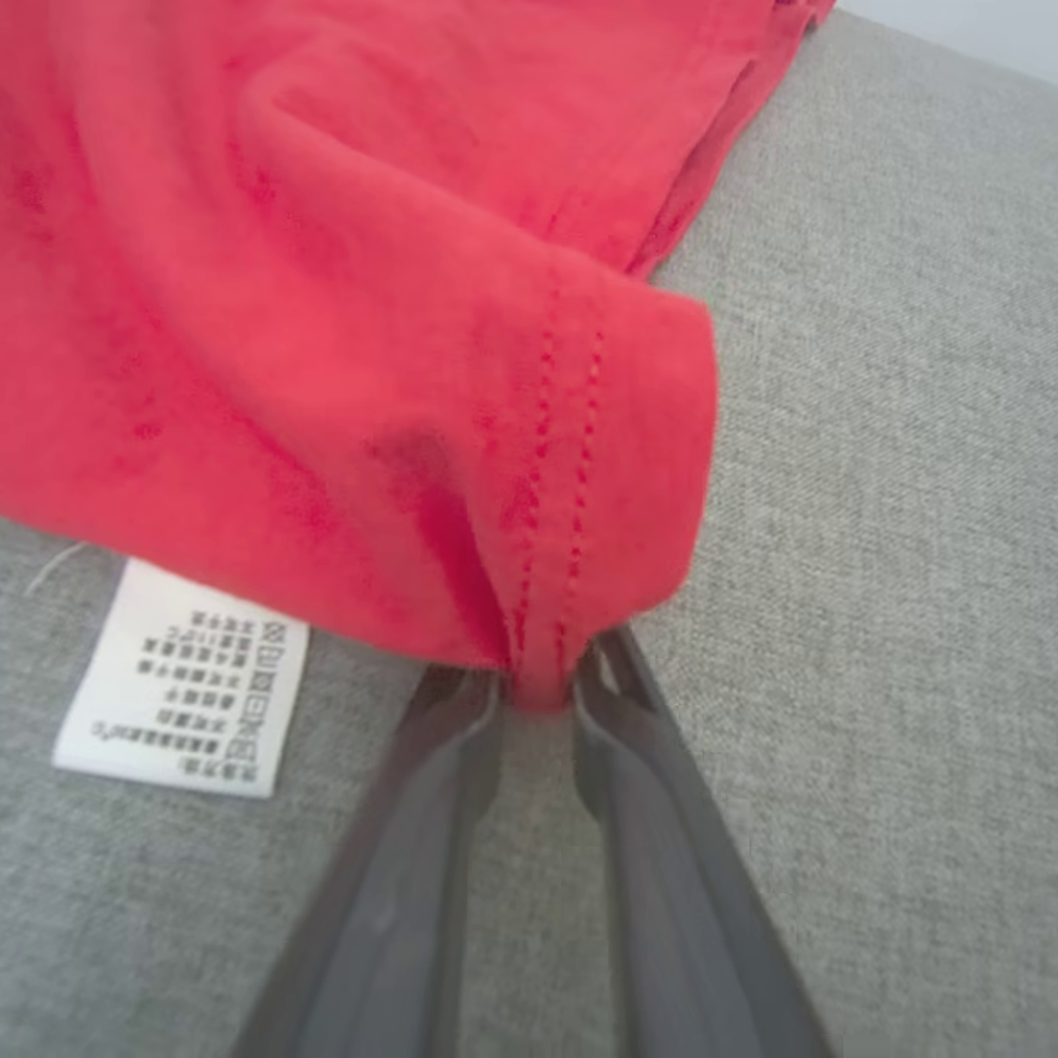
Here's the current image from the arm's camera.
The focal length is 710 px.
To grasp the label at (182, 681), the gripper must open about 2.7 cm.
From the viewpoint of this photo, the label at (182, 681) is 9.3 cm away.
